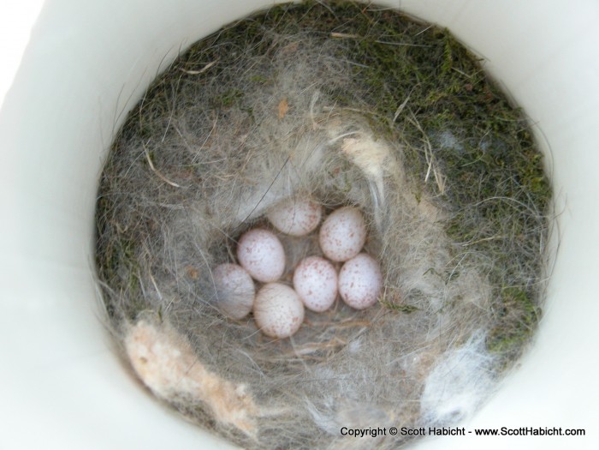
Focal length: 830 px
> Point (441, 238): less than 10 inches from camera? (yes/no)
yes
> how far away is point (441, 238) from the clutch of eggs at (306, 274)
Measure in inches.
~1.5 inches
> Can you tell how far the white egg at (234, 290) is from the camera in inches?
~8.9 inches
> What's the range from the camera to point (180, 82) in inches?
~8.4 inches
